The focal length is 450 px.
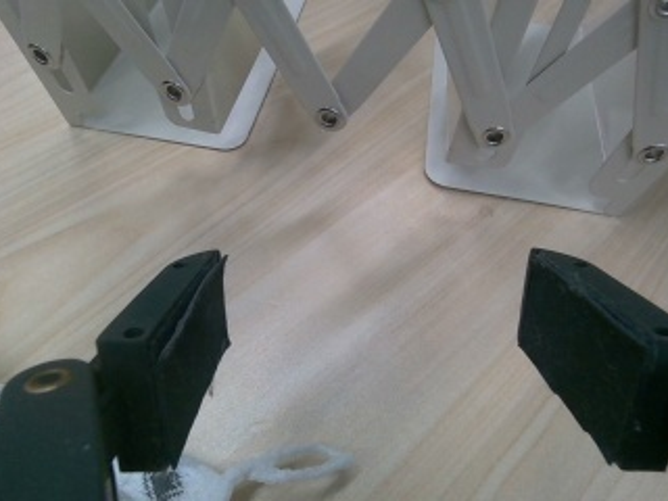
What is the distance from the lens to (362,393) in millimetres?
157

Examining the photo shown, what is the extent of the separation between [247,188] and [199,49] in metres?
0.066

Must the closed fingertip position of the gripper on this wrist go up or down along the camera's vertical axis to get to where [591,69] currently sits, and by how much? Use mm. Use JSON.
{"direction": "up", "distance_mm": 64}

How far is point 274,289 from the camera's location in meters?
0.175

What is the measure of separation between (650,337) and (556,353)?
0.94 inches

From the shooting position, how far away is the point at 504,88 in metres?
0.141

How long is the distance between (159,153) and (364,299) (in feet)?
0.384

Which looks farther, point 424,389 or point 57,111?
point 57,111

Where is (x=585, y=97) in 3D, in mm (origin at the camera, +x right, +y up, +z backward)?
(133, 81, -239)

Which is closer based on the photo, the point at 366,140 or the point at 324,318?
the point at 324,318

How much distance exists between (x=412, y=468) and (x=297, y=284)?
0.249 feet

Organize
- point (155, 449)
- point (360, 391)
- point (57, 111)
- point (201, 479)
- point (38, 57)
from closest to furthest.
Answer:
point (155, 449)
point (201, 479)
point (360, 391)
point (38, 57)
point (57, 111)

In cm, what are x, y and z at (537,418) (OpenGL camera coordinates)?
(7.0, -5.7, -15.5)

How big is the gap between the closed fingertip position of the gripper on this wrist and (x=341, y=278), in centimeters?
6.6

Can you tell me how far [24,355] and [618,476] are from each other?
8.10 inches

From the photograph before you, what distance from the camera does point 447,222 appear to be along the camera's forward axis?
0.195 meters

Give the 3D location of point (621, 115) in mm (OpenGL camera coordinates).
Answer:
(148, 69, -233)

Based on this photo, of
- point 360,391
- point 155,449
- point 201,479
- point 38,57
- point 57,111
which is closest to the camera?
point 155,449

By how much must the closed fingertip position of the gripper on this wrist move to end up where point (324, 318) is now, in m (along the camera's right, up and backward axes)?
(-0.012, -0.018, -0.057)

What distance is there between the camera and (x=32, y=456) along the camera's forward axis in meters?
0.049

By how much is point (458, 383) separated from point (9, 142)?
0.732 feet

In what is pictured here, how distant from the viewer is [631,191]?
185 millimetres

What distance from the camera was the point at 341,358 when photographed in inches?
6.41

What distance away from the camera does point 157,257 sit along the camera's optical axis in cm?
18.1

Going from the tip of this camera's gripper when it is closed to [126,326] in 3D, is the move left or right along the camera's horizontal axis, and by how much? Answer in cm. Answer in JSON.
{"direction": "left", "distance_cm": 4.0}

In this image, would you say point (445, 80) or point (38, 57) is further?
point (445, 80)

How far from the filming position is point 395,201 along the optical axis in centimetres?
19.9
